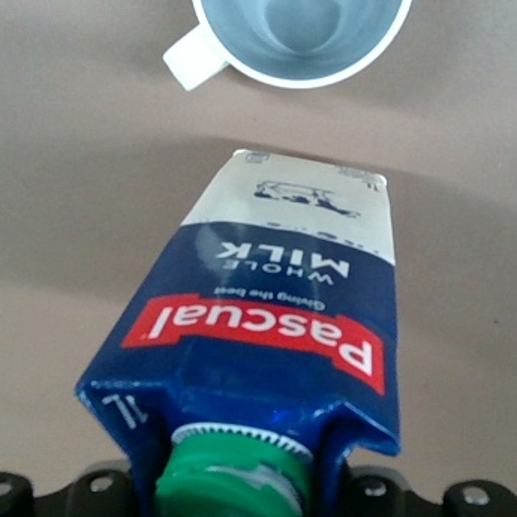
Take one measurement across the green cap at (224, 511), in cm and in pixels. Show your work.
Actual span ≈ 2.8 cm
Endpoints: (156, 510), (301, 514)
Span in the image = √((301 − 156)² + (514 − 510)²) = 145 px
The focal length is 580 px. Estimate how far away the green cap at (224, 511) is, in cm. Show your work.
Depth = focal length × actual span / span in the image = 580 × 2.8 / 145 = 11.2 cm
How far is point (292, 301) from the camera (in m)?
0.140
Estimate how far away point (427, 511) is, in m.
0.115
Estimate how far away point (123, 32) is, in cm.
30.5
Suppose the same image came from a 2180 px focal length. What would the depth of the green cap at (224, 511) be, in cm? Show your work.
Depth = focal length × actual span / span in the image = 2180 × 2.8 / 145 = 42.1 cm
